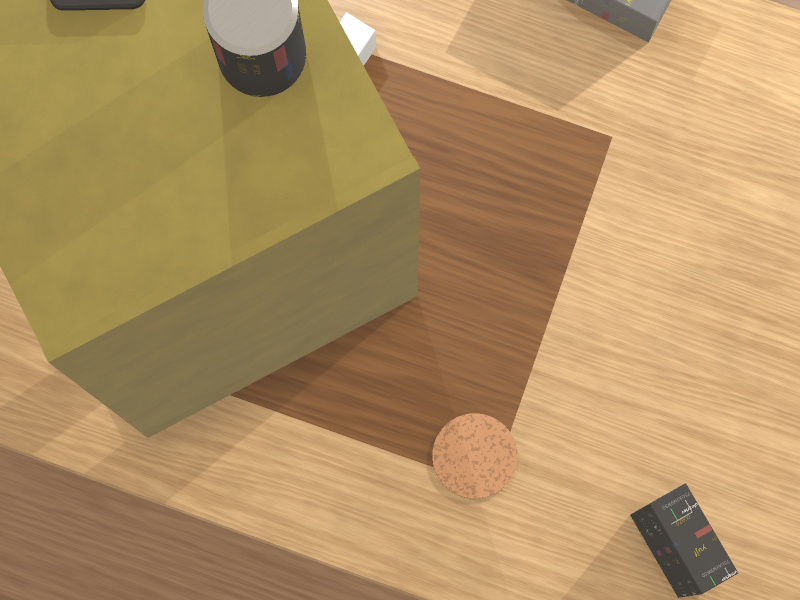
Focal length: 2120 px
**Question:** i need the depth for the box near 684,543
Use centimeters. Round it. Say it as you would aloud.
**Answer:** one hundred ninety-three centimetres

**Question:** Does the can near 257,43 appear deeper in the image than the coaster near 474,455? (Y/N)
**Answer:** N

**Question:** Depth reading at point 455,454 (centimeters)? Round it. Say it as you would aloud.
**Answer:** two hundred twelve centimetres

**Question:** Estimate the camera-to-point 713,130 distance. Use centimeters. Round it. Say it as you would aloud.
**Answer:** two hundred seventeen centimetres

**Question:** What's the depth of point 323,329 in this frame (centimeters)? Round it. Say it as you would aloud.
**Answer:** two hundred four centimetres

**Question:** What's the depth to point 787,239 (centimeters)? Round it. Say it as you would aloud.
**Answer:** two hundred sixteen centimetres

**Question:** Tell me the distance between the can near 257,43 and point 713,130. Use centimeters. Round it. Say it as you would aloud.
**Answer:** eighty-three centimetres

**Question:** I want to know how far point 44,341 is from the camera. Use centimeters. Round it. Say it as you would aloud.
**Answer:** one hundred fifty-four centimetres

